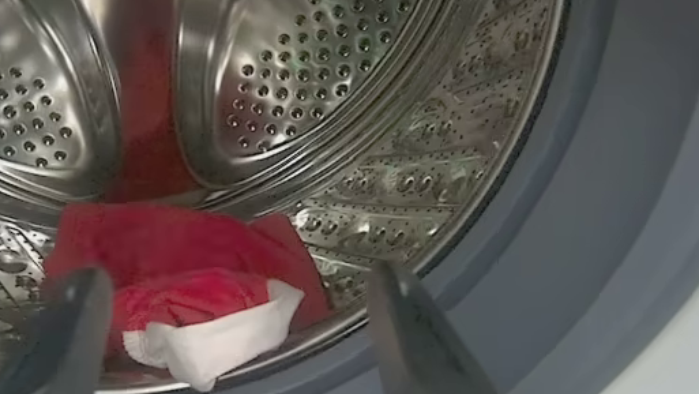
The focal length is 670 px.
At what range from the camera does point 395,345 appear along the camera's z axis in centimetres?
8.9

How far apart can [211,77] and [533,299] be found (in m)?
0.36

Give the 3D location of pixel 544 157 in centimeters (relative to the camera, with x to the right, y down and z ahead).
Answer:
(5.6, -1.1, 20.7)

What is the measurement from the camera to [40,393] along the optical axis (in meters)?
0.08

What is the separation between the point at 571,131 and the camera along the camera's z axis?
0.645 ft

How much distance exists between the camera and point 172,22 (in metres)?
0.47

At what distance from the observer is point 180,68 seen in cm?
49.4

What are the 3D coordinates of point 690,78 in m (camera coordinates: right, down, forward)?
(0.075, -0.026, 0.161)

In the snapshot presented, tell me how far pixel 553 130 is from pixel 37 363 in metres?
0.16

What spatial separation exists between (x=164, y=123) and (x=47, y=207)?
0.12 meters

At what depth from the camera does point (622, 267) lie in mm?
184

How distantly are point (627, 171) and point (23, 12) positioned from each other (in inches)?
16.68

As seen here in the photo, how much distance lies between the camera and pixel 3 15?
1.475ft

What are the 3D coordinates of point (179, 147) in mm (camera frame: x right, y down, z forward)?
(-137, -39, 530)

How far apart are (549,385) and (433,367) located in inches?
5.21

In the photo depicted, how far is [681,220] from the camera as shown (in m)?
0.18

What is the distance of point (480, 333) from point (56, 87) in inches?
15.41

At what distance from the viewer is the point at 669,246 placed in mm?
180
